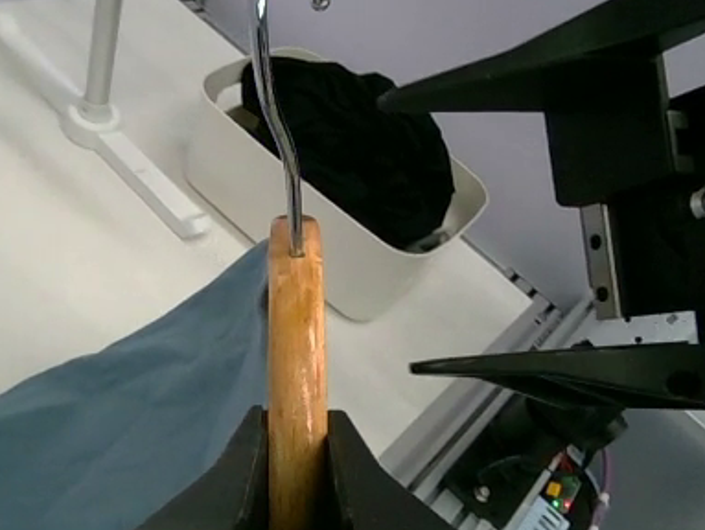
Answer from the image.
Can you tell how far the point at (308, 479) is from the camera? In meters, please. about 0.124 m
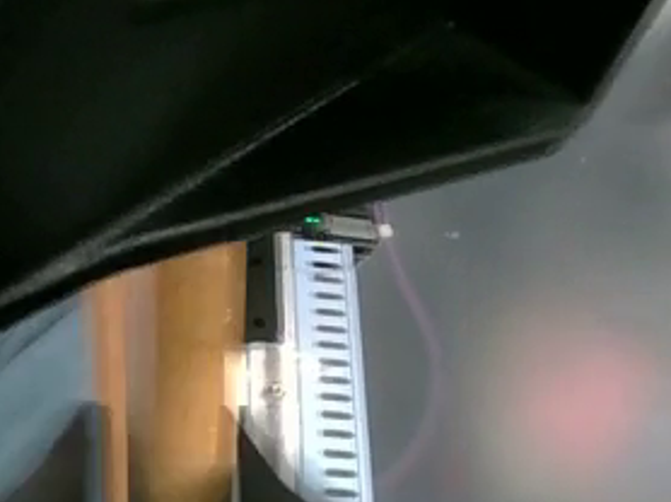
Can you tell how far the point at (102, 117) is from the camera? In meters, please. about 0.060 m
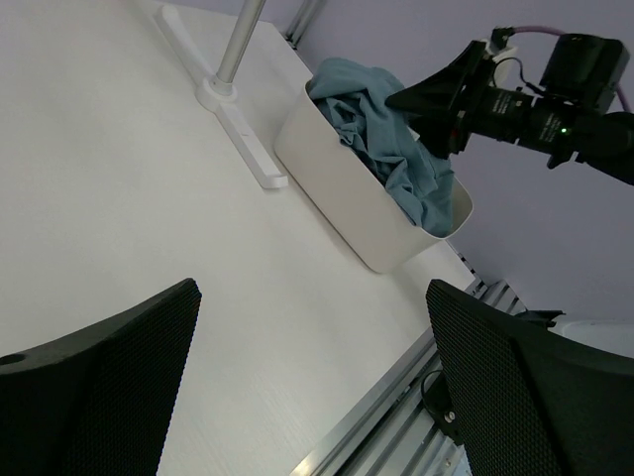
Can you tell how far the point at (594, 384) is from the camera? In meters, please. about 0.062 m
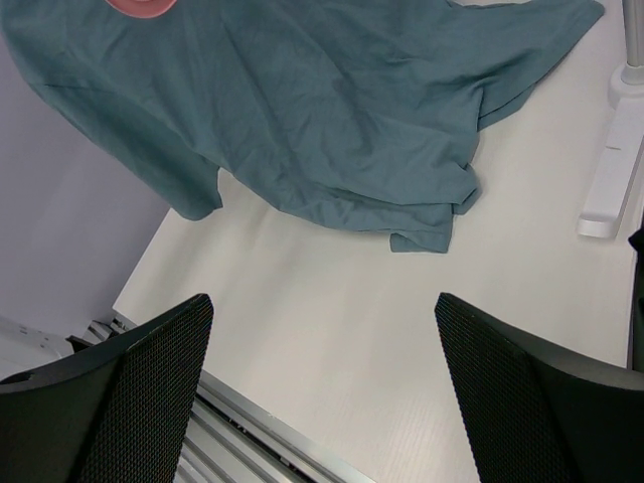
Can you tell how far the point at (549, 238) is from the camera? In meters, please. about 0.382 m
